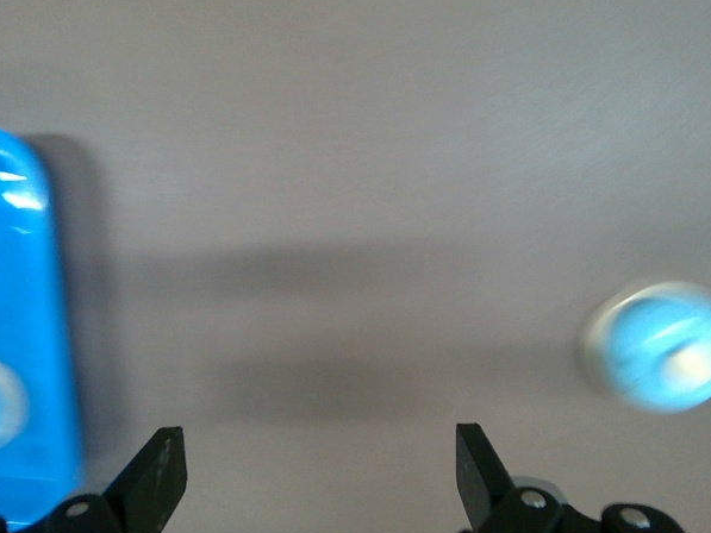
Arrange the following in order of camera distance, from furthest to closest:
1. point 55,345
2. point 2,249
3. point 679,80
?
point 2,249 > point 55,345 > point 679,80

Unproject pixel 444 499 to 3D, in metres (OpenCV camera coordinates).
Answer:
(0.055, 0.143, 0.283)

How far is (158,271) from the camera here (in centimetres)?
29.0

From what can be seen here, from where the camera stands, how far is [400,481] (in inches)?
11.25

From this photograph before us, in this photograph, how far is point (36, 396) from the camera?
31.3 cm

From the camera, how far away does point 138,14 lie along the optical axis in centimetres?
26.9

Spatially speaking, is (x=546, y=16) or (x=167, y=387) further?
(x=167, y=387)

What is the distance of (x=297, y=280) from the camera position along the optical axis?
0.278m

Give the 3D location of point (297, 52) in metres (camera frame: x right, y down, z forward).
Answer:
(-0.033, -0.121, 0.260)

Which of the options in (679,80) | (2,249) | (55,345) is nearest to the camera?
(679,80)

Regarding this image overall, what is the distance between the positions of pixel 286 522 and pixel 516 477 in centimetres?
15.0

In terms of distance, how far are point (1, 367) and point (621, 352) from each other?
38.9cm

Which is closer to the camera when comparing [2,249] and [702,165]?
[702,165]

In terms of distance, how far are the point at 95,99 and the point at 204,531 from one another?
0.292 meters

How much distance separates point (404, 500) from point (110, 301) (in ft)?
0.745

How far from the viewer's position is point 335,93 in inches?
10.24

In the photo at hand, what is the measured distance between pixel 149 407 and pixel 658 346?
0.307 m

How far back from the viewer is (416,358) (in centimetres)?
27.4

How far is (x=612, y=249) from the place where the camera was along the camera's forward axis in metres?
0.250

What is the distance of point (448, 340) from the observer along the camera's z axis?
27.0 centimetres

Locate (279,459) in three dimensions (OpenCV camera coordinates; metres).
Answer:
(-0.049, 0.125, 0.296)

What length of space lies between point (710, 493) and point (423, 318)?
0.615ft
